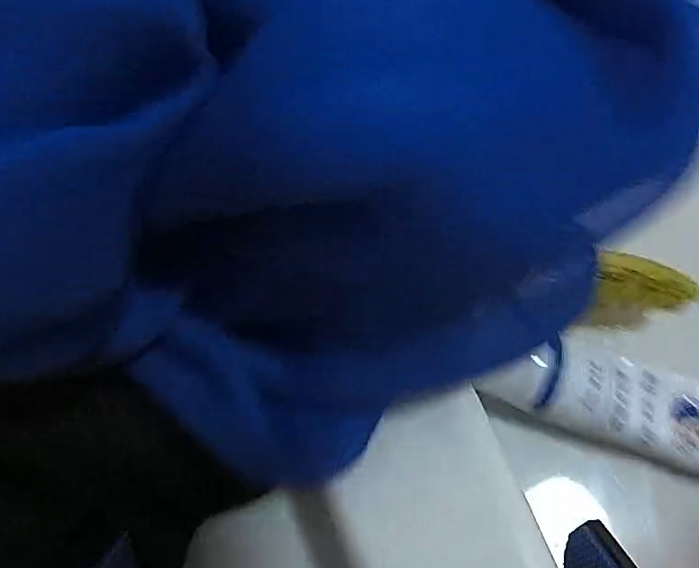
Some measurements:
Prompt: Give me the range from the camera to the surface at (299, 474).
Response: That's 94 millimetres.

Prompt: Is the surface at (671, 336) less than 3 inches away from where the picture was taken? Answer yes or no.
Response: No

